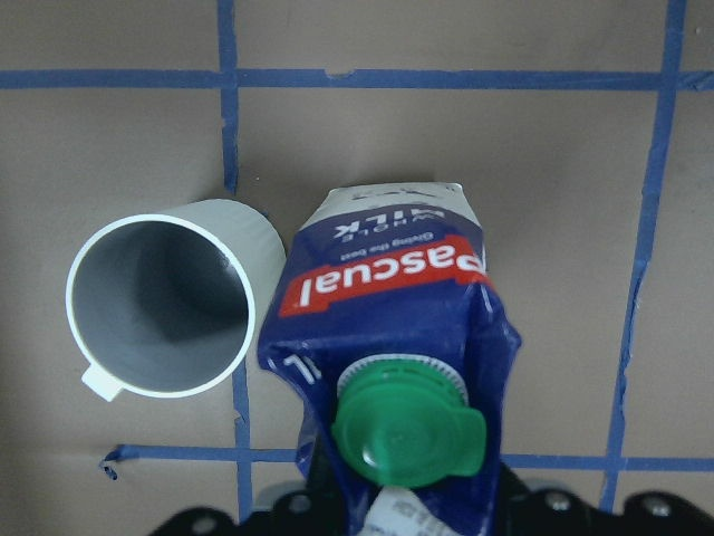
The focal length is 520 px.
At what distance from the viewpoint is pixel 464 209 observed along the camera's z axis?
0.208 meters

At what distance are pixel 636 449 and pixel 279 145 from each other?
29.9 centimetres

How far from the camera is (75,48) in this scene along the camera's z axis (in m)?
0.289

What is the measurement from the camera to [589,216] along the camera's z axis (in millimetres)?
303

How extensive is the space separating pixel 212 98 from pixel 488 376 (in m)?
0.240

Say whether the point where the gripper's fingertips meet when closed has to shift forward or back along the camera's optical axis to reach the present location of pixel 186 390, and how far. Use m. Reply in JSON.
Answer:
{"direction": "forward", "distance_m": 0.072}

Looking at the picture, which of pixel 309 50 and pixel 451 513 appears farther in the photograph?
pixel 309 50

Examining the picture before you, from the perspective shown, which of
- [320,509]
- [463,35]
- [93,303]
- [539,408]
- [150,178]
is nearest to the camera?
[320,509]

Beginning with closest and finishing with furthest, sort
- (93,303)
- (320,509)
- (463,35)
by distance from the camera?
(320,509) → (93,303) → (463,35)

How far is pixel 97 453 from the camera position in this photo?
34.8 centimetres

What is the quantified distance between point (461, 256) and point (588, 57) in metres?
0.212

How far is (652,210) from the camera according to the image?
301mm

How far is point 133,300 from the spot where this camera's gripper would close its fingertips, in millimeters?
175

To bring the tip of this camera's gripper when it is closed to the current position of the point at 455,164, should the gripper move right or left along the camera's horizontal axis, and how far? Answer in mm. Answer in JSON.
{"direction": "right", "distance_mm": 42}

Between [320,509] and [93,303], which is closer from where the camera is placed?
[320,509]

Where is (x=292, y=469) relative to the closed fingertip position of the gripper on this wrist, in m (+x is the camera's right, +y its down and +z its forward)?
(-0.058, 0.078, 0.187)

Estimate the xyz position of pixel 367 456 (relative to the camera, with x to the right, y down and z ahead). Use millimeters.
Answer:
(1, 43, 117)

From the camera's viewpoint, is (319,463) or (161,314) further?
(161,314)

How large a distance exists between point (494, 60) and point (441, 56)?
3.0 centimetres

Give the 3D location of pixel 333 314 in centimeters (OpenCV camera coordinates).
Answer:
(-0.7, 1.2, 12.4)

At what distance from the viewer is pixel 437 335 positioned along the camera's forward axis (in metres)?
0.117

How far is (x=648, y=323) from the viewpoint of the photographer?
31.7cm

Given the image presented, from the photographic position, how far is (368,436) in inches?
4.54

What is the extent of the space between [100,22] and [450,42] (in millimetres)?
194

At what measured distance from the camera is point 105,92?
0.294m

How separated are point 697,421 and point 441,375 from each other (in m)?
0.303

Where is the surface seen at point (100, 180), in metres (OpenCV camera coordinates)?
(-0.156, -0.050, 0.306)
